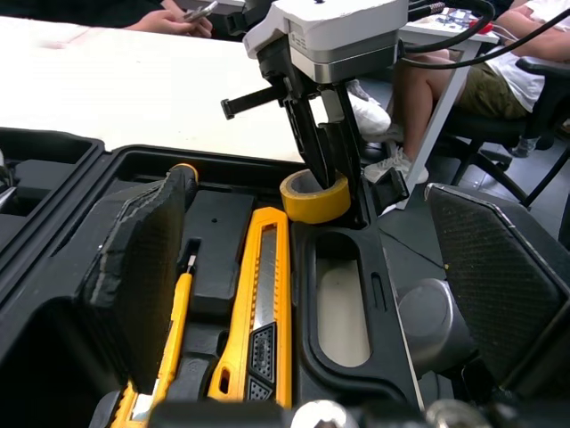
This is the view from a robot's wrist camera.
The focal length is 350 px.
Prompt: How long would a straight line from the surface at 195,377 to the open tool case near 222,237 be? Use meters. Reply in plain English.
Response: That's roughly 0.085 metres.

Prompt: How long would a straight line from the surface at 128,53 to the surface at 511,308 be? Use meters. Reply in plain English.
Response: That's roughly 0.562 metres.

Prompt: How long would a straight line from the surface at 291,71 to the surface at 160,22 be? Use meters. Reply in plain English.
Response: That's roughly 0.693 metres.

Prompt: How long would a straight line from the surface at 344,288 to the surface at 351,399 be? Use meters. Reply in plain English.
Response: That's roughly 0.073 metres.

